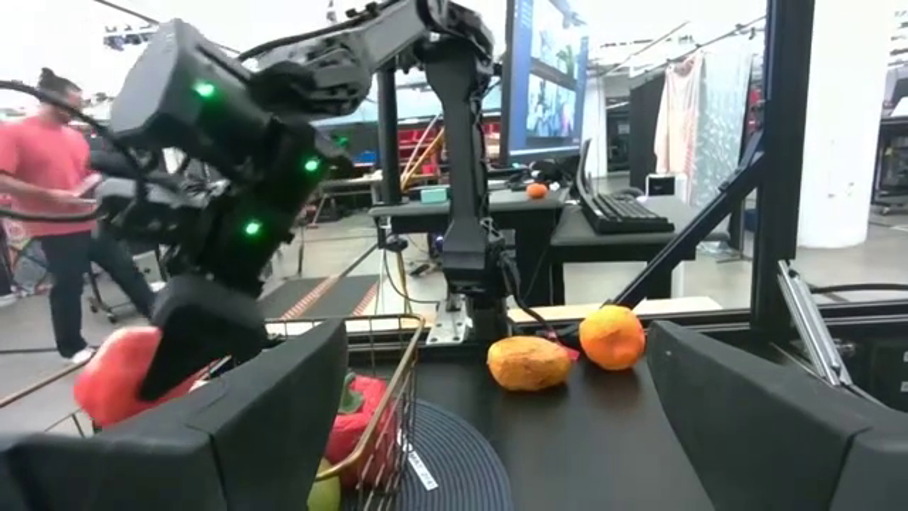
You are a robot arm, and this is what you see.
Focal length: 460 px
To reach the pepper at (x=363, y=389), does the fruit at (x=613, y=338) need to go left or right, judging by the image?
Left.
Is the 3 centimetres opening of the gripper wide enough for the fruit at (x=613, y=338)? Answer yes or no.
No.
